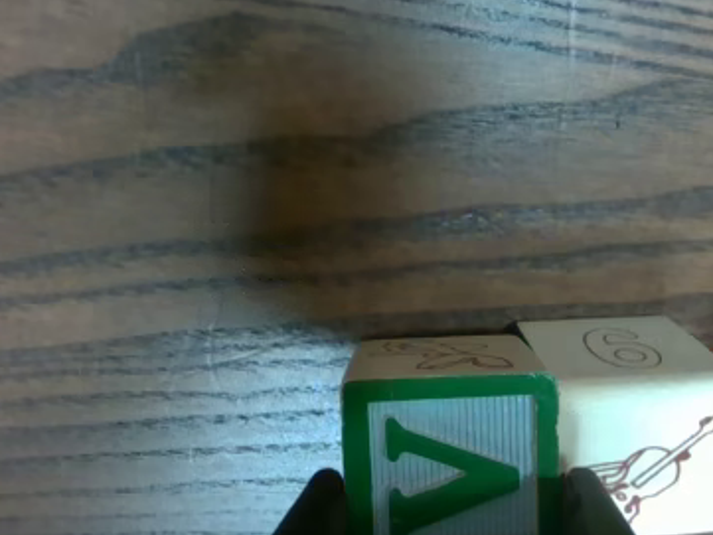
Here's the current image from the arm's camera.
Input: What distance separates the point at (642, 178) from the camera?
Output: 4.4 inches
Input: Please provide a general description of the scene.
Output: Two toy blocks sit side by side on a dark wood-grain surface, with the dark tips of a gripper at the bottom edge. One block has a green border and a green letter on its front, while the other is pale and bears line drawings, including a violin and a number. The rest of the surface is empty apart from shadow and reflected light.
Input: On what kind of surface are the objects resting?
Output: A dark surface with wood grain.
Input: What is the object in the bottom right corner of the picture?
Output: It is a pale toy block with a violin drawn on its side.
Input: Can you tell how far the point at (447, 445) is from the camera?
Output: 3.4 inches
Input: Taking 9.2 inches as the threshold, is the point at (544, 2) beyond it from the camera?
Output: no
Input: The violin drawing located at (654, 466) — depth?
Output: 3.7 inches
